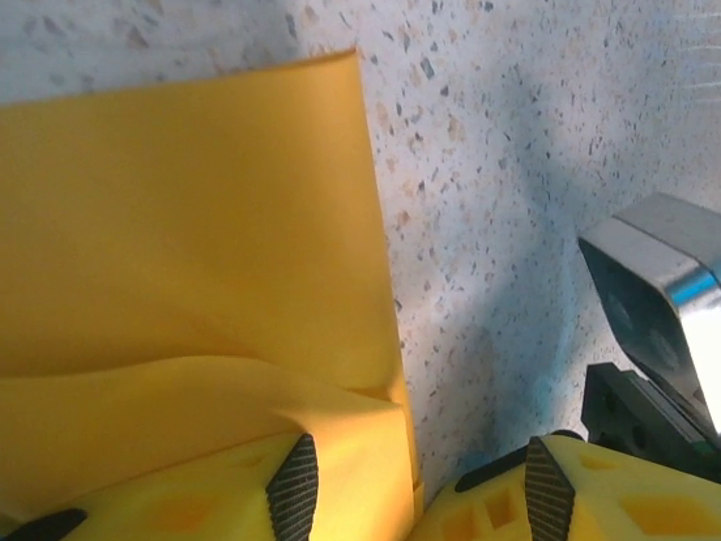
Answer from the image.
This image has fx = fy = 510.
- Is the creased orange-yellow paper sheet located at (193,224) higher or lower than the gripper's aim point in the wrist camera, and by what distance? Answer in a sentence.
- Seen from the wrist camera, the creased orange-yellow paper sheet located at (193,224) sits off the gripper axis vertically, at 4.6 cm up.
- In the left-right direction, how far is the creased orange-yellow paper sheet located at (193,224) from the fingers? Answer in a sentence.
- Lining my fingers up with the creased orange-yellow paper sheet located at (193,224) takes a sideways move of 3.3 cm left.
